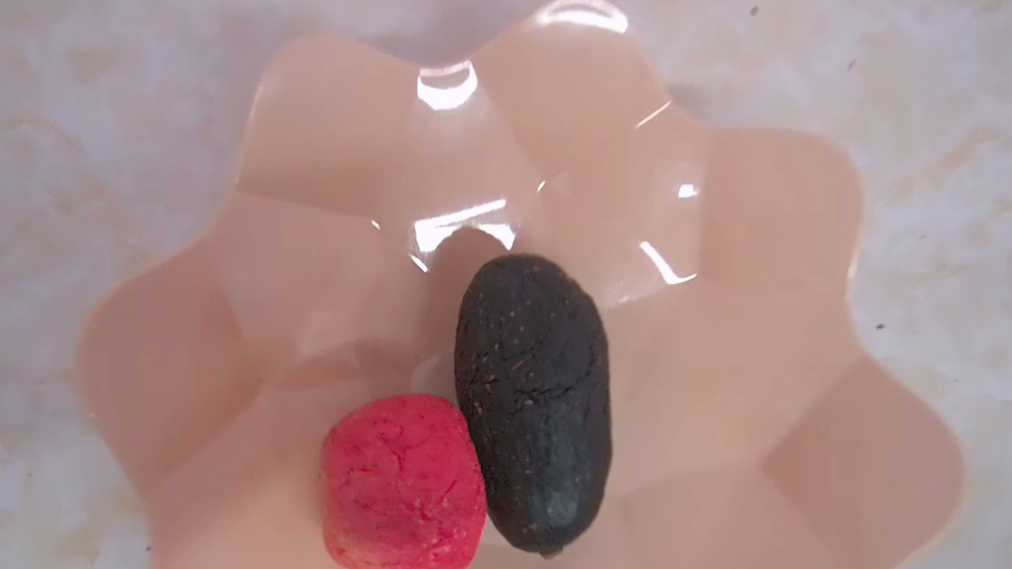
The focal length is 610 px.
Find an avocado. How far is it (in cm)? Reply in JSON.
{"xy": [533, 400], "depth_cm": 18.3}
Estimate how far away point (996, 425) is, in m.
0.263
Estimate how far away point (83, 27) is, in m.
0.243
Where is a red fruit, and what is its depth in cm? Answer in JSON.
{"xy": [404, 489], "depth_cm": 16.7}
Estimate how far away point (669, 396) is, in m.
0.232
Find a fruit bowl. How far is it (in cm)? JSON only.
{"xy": [790, 529], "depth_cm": 20.3}
